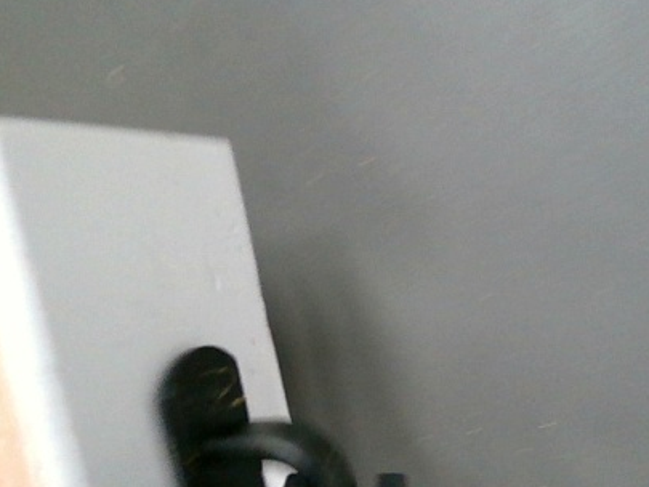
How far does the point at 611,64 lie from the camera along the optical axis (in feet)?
0.819

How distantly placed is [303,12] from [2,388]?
0.204 m

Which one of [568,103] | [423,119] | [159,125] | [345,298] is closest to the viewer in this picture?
[568,103]

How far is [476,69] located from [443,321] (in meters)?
0.113

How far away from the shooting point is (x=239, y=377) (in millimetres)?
164

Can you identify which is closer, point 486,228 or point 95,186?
point 95,186

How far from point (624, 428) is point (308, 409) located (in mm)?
154

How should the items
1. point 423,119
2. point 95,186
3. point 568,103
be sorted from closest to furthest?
point 95,186
point 568,103
point 423,119

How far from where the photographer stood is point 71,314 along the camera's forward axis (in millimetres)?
130

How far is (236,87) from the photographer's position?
32.0 centimetres

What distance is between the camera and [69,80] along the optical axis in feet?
1.182

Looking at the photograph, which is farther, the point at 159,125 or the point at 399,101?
the point at 159,125

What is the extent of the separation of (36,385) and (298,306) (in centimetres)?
19.9

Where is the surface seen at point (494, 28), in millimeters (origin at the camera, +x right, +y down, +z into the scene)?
(73, -91, 267)

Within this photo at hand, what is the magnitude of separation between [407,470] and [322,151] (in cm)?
16.3

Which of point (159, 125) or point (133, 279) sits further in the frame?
point (159, 125)

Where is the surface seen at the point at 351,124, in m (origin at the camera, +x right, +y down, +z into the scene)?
(0.013, -0.055, 0.297)

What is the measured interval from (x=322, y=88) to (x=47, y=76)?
0.165 meters

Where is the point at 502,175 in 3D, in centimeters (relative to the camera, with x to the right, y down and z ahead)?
(7.8, -3.0, 27.1)

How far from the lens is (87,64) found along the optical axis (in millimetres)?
354

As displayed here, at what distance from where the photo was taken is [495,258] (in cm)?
27.5

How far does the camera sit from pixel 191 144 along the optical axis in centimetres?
18.3

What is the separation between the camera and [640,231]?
250 millimetres
